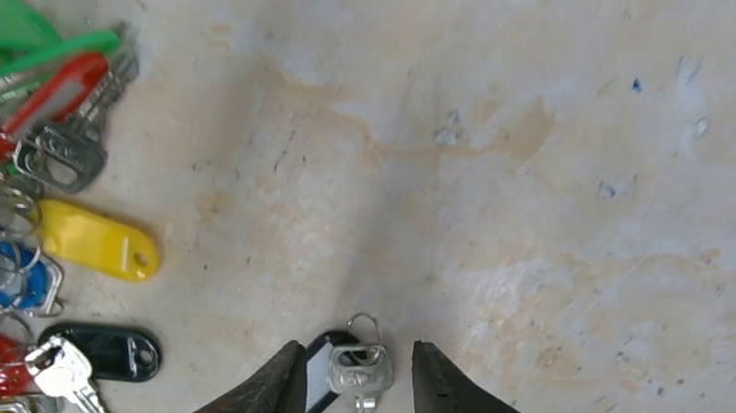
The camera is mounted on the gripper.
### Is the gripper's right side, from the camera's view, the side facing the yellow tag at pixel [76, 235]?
no

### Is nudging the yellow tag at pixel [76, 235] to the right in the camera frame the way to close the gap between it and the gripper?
yes

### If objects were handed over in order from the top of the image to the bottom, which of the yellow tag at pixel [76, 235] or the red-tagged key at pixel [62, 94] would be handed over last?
the yellow tag

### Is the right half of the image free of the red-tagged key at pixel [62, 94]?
yes

